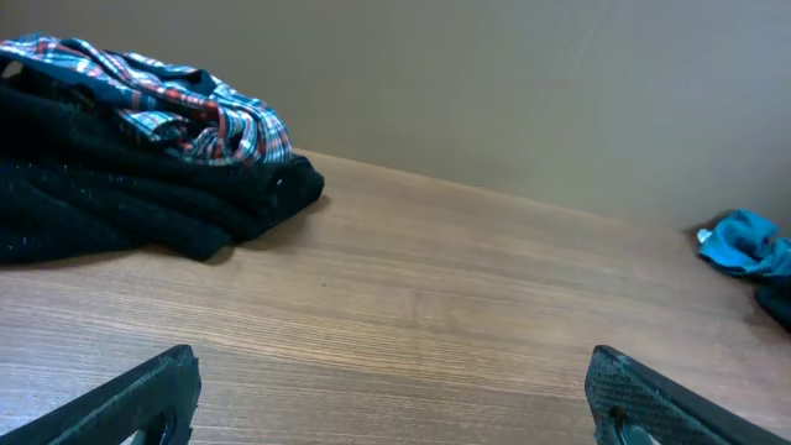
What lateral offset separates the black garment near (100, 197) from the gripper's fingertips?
Measured sideways from the fingers, the position of the black garment near (100, 197) is 23.5 cm to the left.
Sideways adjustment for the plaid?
For the fingers to line up with the plaid, the hand should shift 19.7 cm to the left.
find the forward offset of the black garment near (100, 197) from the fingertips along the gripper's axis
The approach depth from the fingertips to the black garment near (100, 197) is about 22.1 cm.
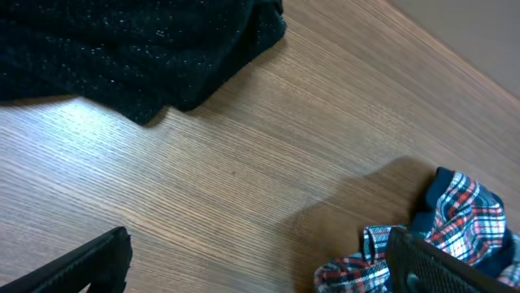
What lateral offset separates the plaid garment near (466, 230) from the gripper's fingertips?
Measured sideways from the fingers, the position of the plaid garment near (466, 230) is 25.0 cm to the right.
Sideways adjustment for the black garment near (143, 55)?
For the fingers to line up with the black garment near (143, 55), the hand should shift 9.0 cm to the left.
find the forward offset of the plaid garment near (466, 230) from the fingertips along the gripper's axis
The approach depth from the fingertips to the plaid garment near (466, 230) is about 16.9 cm.
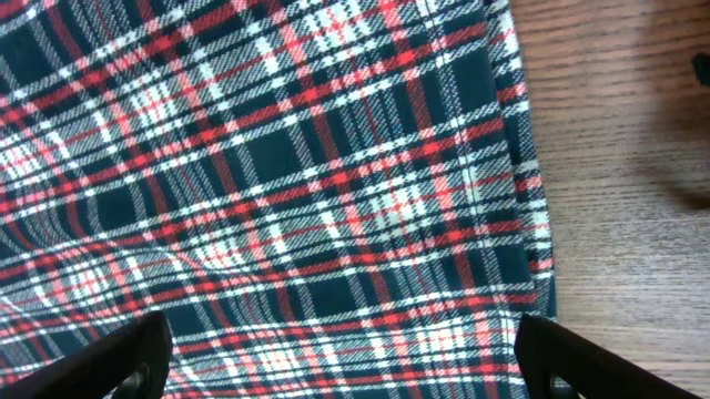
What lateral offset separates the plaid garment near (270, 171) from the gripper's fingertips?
Measured sideways from the fingers, the position of the plaid garment is 3.6 cm to the left.
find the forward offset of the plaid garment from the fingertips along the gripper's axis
The approach depth from the fingertips to the plaid garment is about 7.5 cm.
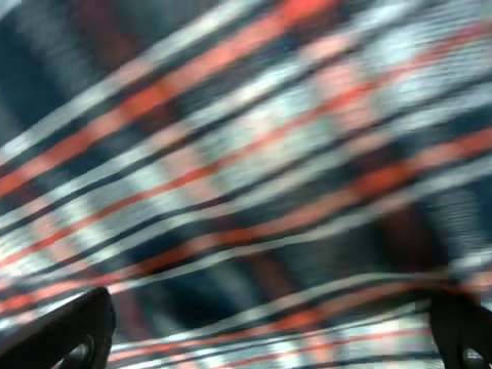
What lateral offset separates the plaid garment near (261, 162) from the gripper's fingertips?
Measured sideways from the fingers, the position of the plaid garment is 0.4 cm to the left.
